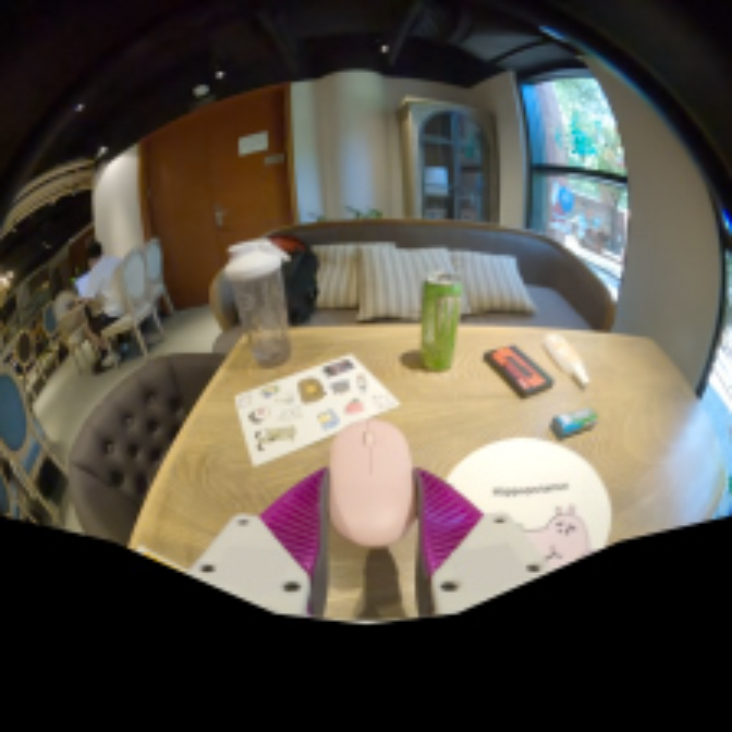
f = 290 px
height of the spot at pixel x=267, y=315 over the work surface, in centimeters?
~9.9 cm
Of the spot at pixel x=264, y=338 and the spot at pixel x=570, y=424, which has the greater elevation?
The spot at pixel x=264, y=338
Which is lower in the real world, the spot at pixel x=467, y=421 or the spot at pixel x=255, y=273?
The spot at pixel x=467, y=421
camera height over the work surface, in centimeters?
~28.5 cm
